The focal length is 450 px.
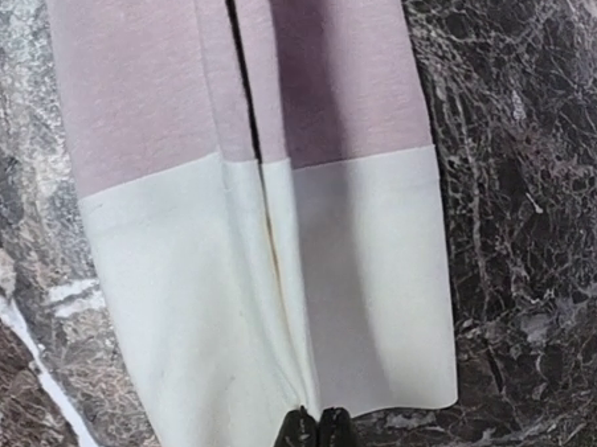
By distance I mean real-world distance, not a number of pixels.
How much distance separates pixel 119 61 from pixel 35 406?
0.106 metres

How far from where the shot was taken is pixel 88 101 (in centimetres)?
10.9

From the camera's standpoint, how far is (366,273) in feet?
0.399

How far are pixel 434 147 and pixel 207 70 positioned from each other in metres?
0.064

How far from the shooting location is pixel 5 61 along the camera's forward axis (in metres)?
0.106

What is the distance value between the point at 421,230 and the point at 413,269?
0.036 ft

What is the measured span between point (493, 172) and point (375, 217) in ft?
0.122

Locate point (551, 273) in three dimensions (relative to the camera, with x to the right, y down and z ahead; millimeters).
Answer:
(79, 16, 126)

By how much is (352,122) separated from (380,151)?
0.035 ft

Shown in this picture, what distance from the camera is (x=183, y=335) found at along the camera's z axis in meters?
0.118

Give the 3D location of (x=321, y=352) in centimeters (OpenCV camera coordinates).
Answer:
(0.6, 3.6, 12.3)

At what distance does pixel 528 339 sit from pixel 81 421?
0.142 m

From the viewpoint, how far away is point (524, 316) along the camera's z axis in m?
0.127

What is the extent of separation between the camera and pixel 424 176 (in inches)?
4.70

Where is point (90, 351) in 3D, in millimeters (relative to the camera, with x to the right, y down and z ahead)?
(-60, 36, 117)

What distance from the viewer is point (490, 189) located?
12.1cm

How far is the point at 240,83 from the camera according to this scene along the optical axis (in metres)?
0.112

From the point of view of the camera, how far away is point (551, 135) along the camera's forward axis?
0.121 m
